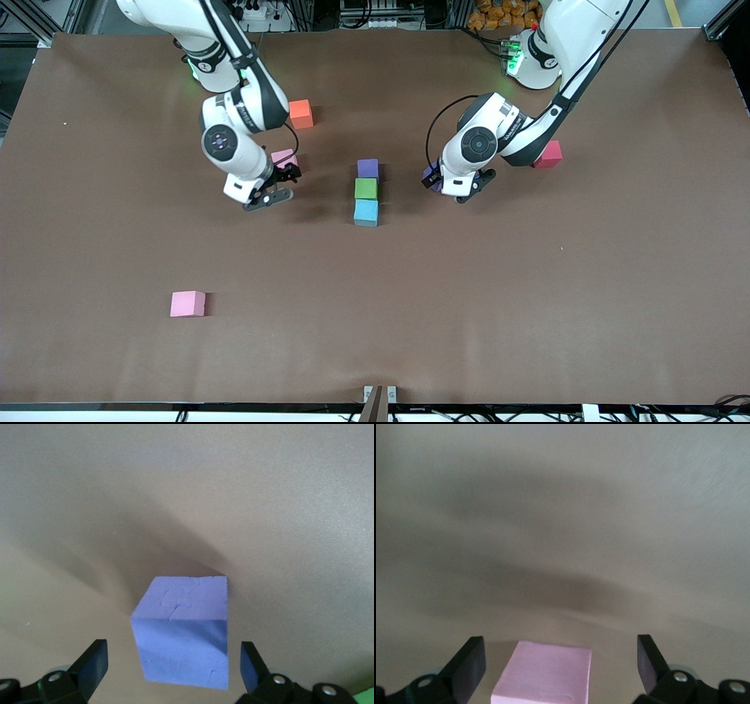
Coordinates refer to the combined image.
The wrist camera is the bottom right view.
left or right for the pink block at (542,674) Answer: left
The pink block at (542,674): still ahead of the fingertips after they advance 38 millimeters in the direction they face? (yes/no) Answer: No.
